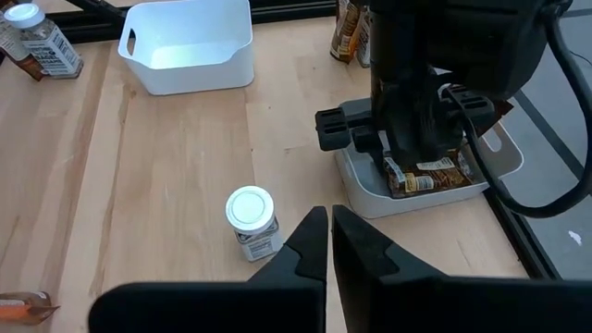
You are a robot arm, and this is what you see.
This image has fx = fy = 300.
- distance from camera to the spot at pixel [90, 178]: 40.8 cm
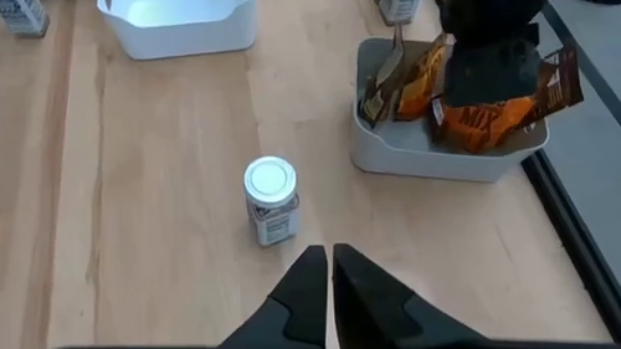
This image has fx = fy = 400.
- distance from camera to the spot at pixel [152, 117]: 49.4 cm
